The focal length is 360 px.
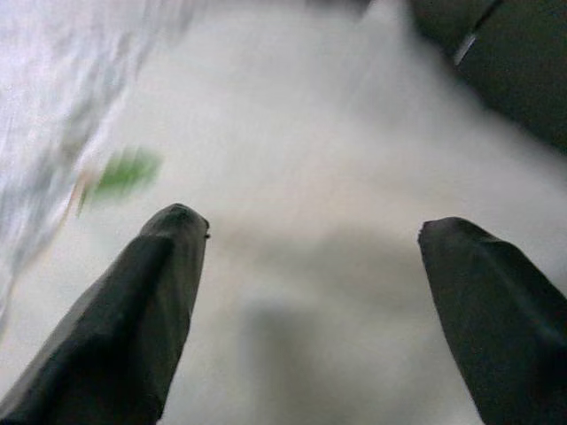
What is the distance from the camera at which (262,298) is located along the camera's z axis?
13.3 cm

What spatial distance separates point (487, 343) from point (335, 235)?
3.08 inches

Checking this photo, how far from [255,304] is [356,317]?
0.120ft

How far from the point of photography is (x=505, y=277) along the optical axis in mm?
68

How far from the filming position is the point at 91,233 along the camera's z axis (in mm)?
165

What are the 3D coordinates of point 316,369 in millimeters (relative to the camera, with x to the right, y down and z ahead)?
(11, 54, 121)

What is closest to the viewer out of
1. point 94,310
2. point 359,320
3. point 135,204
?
point 94,310

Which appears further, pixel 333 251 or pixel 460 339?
pixel 333 251

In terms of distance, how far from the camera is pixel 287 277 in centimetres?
13.8

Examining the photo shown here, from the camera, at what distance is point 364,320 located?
12.6 centimetres

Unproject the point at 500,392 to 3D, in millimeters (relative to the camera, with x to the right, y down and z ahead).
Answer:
(41, 35, 68)

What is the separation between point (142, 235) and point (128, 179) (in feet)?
0.378

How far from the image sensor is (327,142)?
7.44 inches

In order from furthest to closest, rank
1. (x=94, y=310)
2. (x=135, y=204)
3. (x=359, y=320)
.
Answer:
(x=135, y=204) → (x=359, y=320) → (x=94, y=310)

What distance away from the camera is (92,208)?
0.565ft

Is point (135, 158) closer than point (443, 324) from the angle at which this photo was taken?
No

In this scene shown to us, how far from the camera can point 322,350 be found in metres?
0.123

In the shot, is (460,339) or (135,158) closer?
(460,339)

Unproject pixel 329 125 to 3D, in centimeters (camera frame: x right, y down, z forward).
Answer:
(2.5, -4.7, 20.2)

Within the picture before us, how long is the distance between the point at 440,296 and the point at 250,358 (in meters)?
0.067

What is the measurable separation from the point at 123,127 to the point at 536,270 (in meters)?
0.192

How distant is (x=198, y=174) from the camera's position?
0.176 metres
